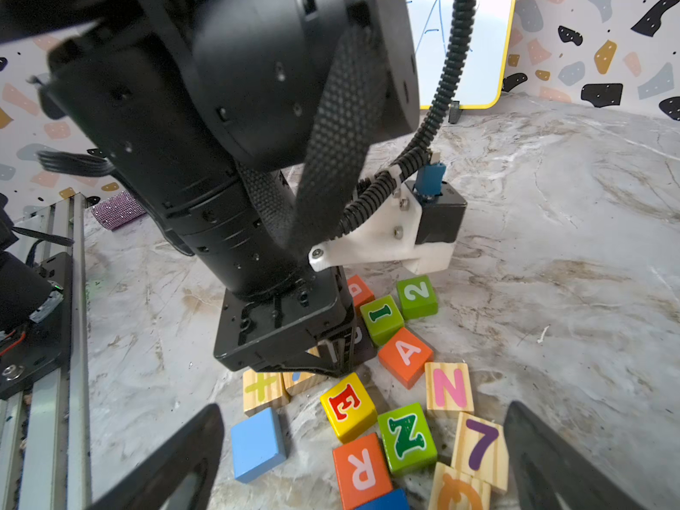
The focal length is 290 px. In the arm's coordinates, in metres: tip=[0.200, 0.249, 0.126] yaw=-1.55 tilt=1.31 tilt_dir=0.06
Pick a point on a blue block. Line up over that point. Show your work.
Blue block: pixel (257, 440)
Where the gripper would land: (393, 492)
Offset right in the image ≈ -0.087 m
Offset up in the image ≈ 0.027 m
Image right, in the arm's axes = (cos(yaw), sin(yaw)) = (cos(-1.55), sin(-1.55)) = (0.021, -1.000)
Image up, in the arm's axes = (-sin(yaw), cos(yaw)) = (1.000, 0.021)
Move = offset right × image right + offset up × image up = -0.087 × (0.021, -1.000) + 0.027 × (1.000, 0.021) = (0.025, 0.088) m
New position = tip + move = (0.200, 0.249) + (0.025, 0.088) = (0.225, 0.337) m
Length of the move = √(0.025² + 0.088²) = 0.091 m
Already lined up (within 0.02 m)? 0.091 ≥ 0.02, so no
